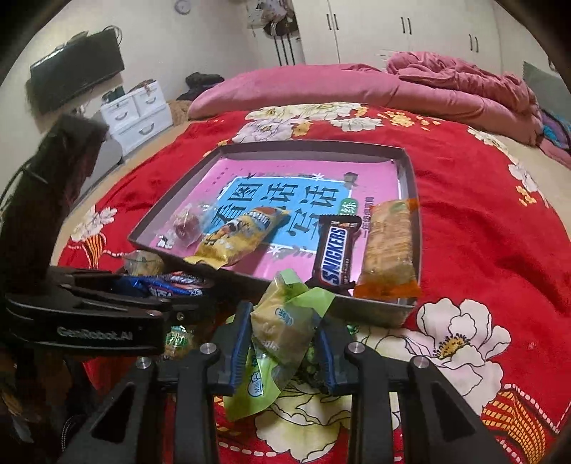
How much farther into the scene does the spot at (x=258, y=187) lie than the spot at (x=217, y=318)? -> 11.0 cm.
How much farther into the scene does the spot at (x=142, y=147) lie than the spot at (x=294, y=318)? -> 110.7 cm.
How much farther into the scene does the spot at (x=153, y=111) lie than the spot at (x=228, y=282)? -> 100.9 cm.
what is distance of the spot at (x=286, y=205) to the camera -> 24.3 cm.
Tell me the distance between the spot at (x=258, y=187) and the spot at (x=286, y=205). -> 6.1 cm.
I need the actual distance from the spot at (x=217, y=318) to the spot at (x=153, y=111), not the on-screen one. -> 173.6 cm.
